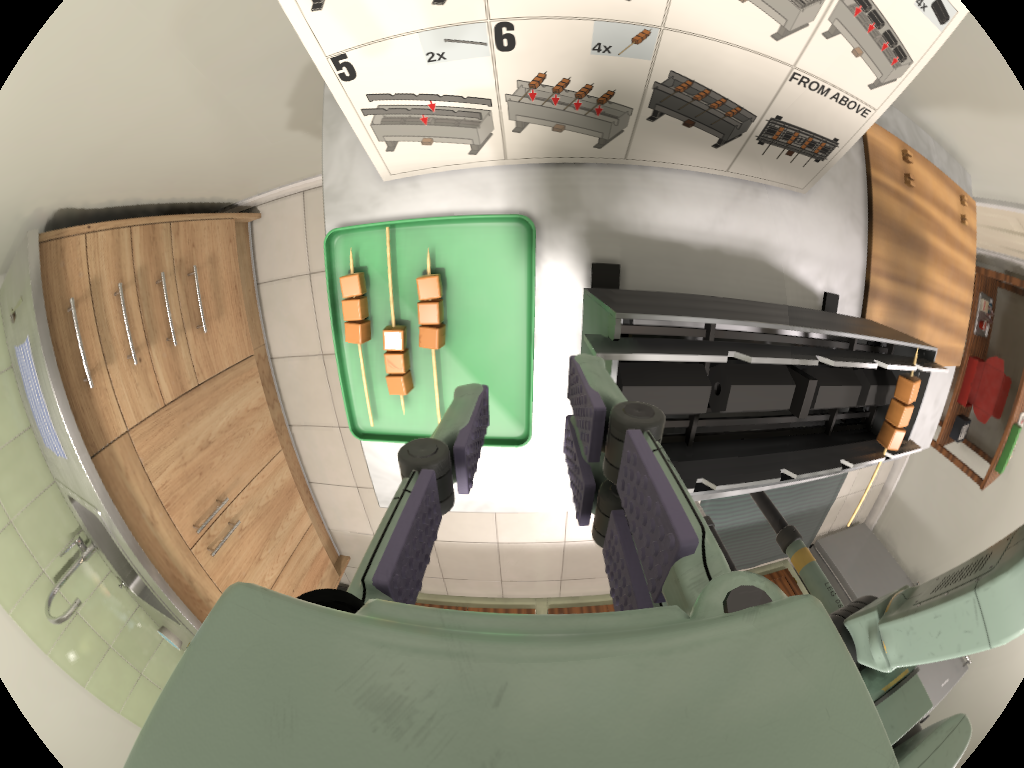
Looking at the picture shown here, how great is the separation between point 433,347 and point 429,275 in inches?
2.47

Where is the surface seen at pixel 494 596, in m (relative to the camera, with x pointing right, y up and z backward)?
(-0.094, -1.141, -1.677)

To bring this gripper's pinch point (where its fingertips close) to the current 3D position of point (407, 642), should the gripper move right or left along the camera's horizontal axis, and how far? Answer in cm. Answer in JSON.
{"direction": "left", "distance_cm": 1.7}

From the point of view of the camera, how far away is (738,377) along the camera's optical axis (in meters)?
0.207

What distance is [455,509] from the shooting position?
40.6cm

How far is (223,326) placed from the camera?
34.18 inches

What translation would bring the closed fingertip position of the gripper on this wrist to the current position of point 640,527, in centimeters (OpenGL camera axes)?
(2.1, -1.4, 6.3)

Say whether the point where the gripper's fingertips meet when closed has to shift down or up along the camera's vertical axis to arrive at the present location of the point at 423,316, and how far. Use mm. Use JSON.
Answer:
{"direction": "up", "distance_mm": 73}

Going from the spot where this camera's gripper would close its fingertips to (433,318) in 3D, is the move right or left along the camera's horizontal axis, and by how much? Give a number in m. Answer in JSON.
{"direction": "left", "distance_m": 0.073}

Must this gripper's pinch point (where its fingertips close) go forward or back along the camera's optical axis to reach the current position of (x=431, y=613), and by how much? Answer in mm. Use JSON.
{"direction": "back", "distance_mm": 91}

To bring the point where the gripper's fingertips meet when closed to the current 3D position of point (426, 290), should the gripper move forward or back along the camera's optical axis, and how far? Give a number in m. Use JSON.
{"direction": "forward", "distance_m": 0.157}

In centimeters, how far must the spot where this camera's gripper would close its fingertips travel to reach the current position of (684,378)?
13.3

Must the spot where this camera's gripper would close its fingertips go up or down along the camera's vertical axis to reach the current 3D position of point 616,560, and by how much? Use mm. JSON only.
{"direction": "down", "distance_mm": 29}

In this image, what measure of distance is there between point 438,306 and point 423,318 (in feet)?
0.056

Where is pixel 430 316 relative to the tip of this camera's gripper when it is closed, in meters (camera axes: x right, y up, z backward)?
(-0.075, 0.073, -0.166)

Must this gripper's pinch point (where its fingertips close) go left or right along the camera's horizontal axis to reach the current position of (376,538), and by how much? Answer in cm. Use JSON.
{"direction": "left", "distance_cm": 3.6}

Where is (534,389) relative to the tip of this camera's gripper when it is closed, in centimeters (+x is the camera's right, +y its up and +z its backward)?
(1.6, 1.0, -21.4)

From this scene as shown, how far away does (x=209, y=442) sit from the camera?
0.798 meters

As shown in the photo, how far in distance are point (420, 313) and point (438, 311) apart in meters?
0.016

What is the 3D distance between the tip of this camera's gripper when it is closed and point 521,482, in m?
0.274
